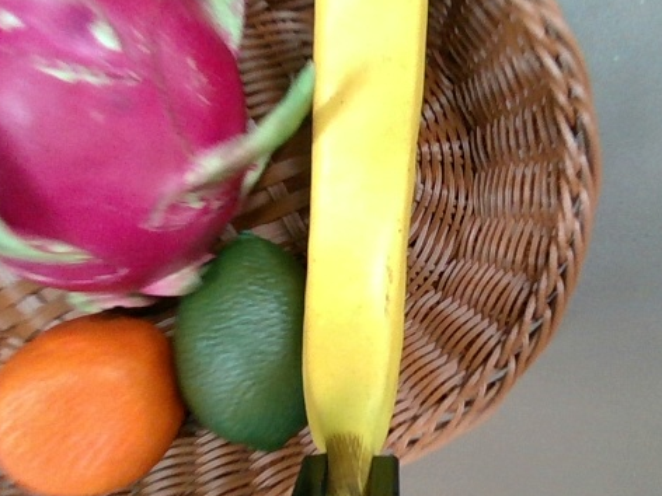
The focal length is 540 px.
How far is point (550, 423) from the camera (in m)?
0.301
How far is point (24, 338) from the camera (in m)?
0.245
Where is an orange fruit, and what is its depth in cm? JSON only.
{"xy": [82, 411], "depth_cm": 19.2}
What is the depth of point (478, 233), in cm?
25.2
